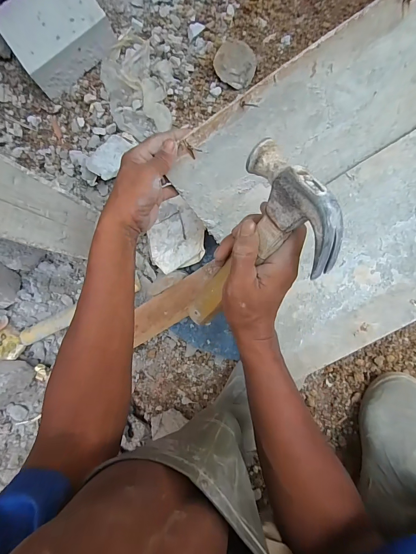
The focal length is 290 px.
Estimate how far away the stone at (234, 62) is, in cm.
62.1
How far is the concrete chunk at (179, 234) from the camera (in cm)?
58.7
